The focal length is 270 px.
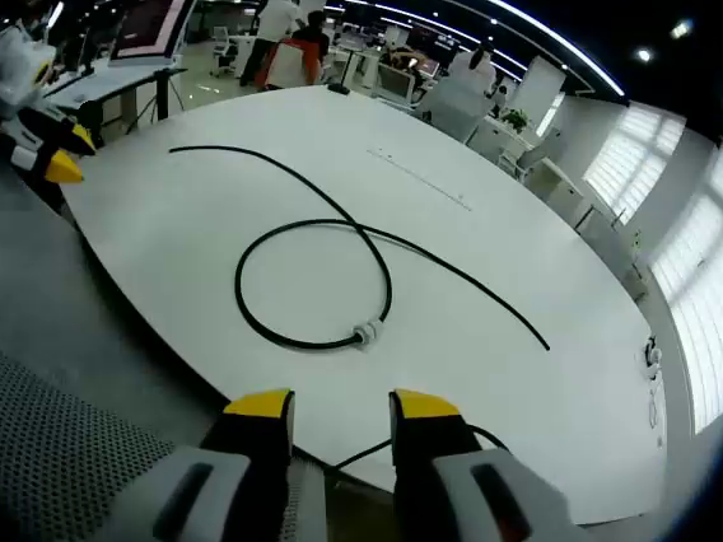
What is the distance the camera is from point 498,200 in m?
0.714

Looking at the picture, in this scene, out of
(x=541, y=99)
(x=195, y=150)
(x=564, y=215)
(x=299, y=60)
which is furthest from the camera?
(x=541, y=99)

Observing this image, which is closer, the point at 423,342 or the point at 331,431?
the point at 331,431

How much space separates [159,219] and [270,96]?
0.665 meters

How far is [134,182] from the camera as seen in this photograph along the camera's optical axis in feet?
0.981

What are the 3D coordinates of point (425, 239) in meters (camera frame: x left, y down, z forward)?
(-0.106, -0.051, 0.431)

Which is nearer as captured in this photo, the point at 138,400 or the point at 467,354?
the point at 138,400

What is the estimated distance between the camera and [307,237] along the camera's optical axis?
0.345 m

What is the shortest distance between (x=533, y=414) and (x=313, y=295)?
344 millimetres

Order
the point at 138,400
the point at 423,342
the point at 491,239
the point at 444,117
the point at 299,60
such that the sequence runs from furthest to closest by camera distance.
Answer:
the point at 299,60 → the point at 444,117 → the point at 491,239 → the point at 423,342 → the point at 138,400

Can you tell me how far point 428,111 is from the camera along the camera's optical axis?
1.363 meters

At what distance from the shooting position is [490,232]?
54.8 cm

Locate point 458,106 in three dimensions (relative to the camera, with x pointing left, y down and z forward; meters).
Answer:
(-0.568, -0.939, 1.255)

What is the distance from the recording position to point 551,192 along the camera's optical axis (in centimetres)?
252.3

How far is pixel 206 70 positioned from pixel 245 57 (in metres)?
1.199

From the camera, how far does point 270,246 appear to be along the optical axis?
315 millimetres

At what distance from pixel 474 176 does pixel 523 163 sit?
2223 mm

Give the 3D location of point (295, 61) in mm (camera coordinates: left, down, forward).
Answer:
(659, -2244, 2161)

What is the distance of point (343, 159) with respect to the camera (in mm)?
521

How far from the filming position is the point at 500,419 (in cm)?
26.2

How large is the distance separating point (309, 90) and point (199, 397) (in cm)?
106.1

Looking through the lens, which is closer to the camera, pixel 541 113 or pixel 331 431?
pixel 331 431

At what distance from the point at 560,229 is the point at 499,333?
2.718ft
